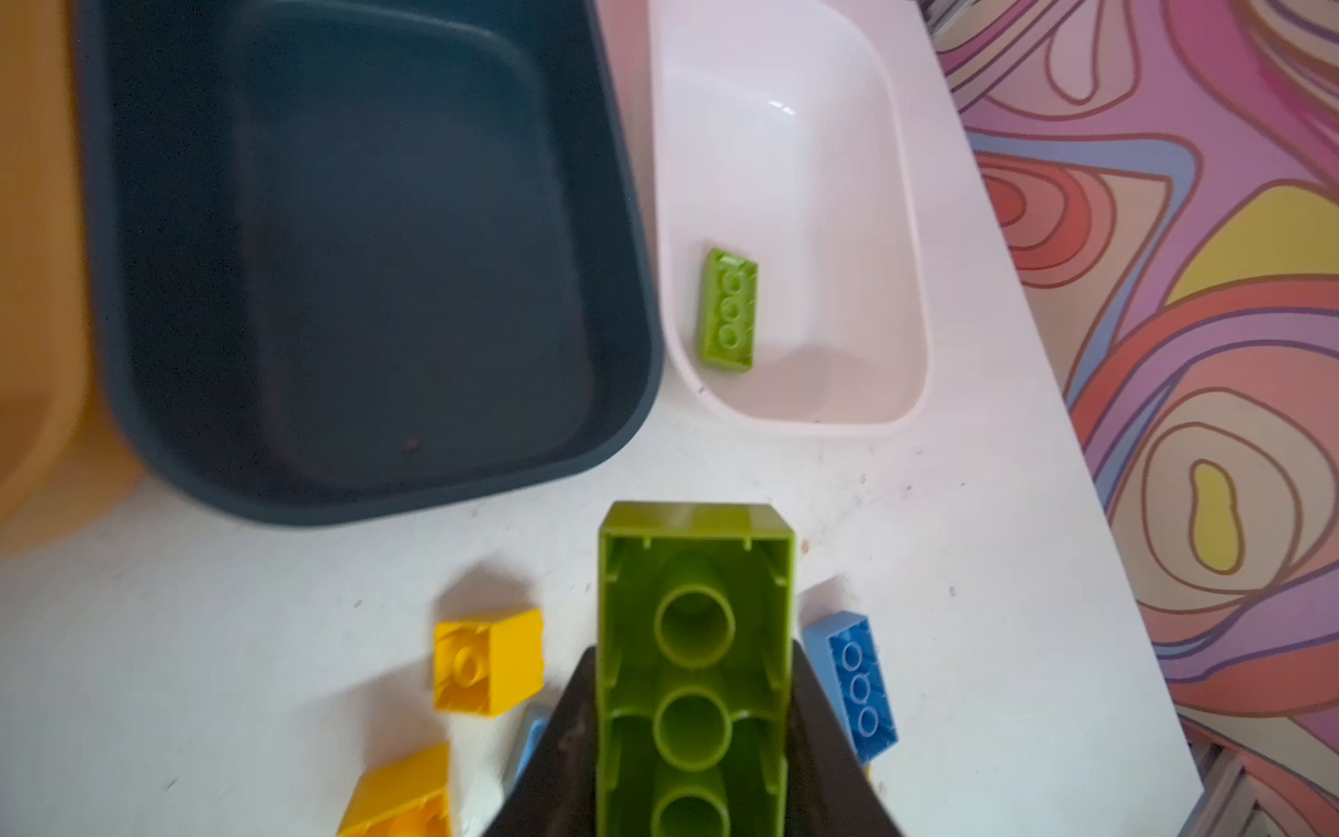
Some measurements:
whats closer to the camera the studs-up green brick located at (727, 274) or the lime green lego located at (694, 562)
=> the lime green lego
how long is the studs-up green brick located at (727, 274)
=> 67 mm
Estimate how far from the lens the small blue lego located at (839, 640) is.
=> 256 mm
